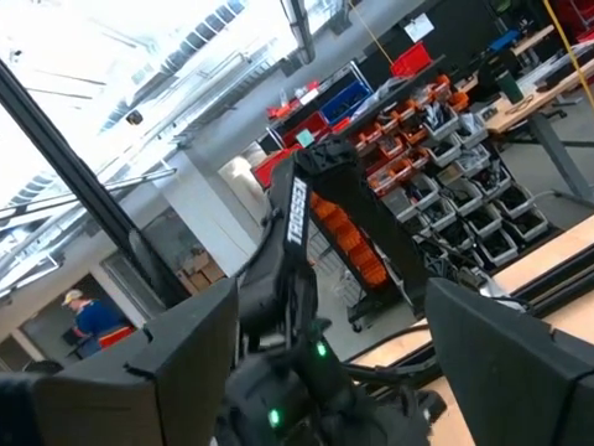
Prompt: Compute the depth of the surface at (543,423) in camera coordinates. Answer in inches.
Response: 2.5

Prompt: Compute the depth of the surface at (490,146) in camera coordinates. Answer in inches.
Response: 84.6

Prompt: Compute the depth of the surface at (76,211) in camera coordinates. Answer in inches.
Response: 185.8

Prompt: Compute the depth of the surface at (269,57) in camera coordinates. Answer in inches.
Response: 188.2

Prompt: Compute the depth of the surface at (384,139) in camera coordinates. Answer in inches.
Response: 88.6

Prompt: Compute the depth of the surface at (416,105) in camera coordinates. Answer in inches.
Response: 84.1

